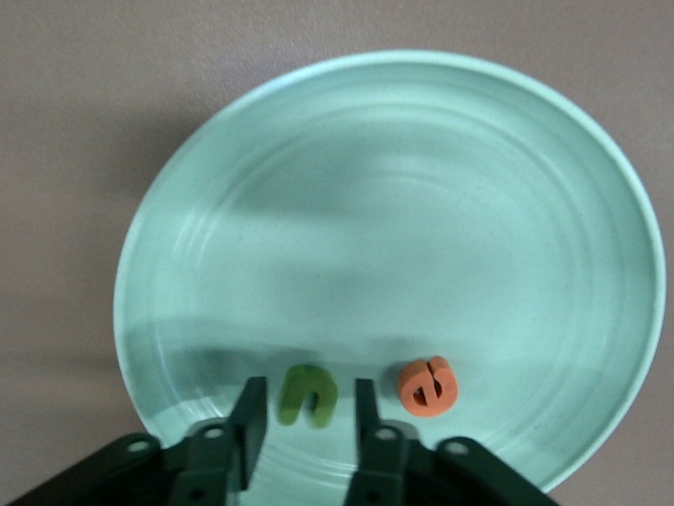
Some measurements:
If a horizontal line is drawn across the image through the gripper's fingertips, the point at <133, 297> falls above it.
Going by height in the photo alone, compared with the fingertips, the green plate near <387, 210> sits higher.
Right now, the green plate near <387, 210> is 8.2 centimeters from the gripper tips.
